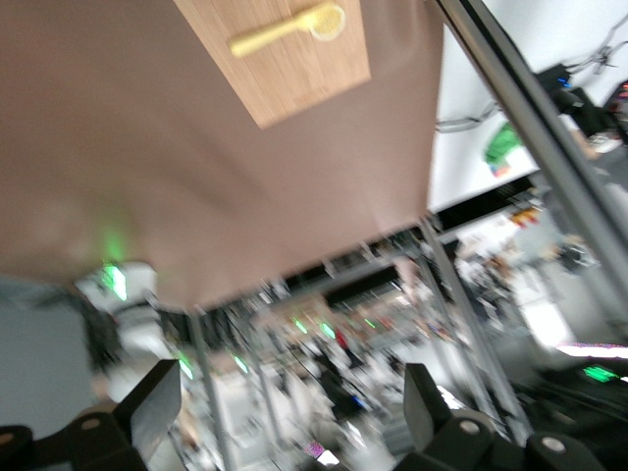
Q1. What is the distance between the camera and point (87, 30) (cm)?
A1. 49.3 centimeters

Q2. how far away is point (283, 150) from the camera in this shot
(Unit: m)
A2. 0.880 meters

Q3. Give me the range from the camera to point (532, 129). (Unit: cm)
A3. 46.5 centimeters

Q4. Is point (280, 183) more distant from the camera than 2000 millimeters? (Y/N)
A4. N

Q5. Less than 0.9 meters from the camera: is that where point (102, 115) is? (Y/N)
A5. Y

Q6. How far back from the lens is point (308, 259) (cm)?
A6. 169.3 centimeters

